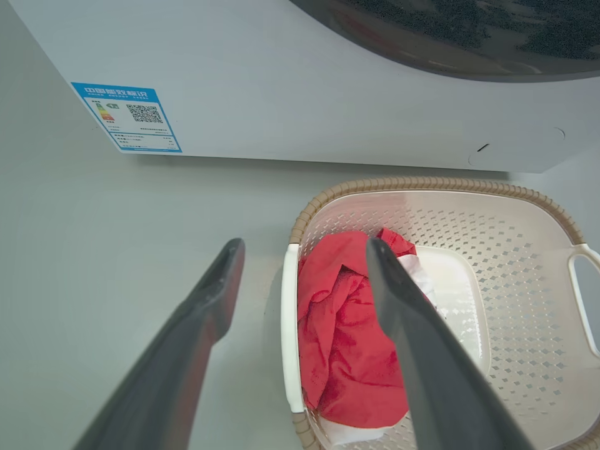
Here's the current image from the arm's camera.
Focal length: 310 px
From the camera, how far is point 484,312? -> Approx. 35.0 cm.
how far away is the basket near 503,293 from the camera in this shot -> Approx. 32.9 cm.
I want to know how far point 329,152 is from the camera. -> Approx. 33.4 cm.
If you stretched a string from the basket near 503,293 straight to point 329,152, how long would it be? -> Approx. 24.8 cm.
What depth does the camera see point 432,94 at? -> Approx. 25.4 cm.
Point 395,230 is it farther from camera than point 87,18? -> Yes.
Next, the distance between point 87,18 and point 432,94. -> Approx. 25.0 cm.
